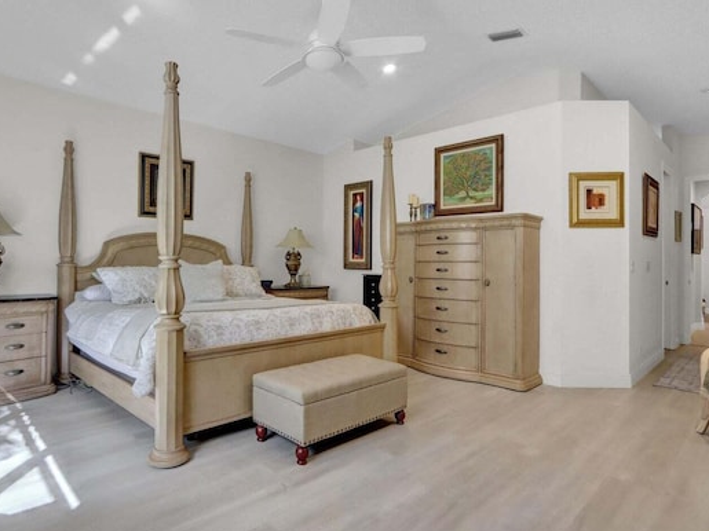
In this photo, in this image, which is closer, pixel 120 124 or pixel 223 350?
pixel 223 350

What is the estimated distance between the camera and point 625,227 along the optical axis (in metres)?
4.20

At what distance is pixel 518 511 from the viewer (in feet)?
6.82

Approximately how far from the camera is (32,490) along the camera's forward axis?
205cm

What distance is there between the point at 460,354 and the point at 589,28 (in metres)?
2.95

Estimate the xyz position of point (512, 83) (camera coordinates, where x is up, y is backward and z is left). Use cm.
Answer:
(195, -487, -168)

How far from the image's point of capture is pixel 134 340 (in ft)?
8.46

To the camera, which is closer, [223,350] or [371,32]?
[223,350]

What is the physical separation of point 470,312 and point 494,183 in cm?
135

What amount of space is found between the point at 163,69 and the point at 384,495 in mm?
3716

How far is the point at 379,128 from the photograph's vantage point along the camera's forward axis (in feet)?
18.7

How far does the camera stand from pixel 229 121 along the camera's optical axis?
491 cm

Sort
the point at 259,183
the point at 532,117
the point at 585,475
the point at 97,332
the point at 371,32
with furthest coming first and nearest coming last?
the point at 259,183, the point at 532,117, the point at 371,32, the point at 97,332, the point at 585,475

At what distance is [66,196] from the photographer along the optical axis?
12.4 ft

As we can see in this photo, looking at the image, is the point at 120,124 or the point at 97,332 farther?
the point at 120,124

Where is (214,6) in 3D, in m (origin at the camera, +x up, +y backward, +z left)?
(1.88, -3.13, 1.02)

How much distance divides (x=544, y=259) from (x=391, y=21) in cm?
251

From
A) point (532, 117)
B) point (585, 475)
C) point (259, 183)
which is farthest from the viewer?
point (259, 183)

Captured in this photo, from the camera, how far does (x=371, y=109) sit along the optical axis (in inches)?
205

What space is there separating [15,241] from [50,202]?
1.42 ft

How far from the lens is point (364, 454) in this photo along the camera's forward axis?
2606 mm

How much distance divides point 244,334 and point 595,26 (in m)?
3.62

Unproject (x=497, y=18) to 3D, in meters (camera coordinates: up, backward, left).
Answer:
(2.00, -3.68, -1.15)
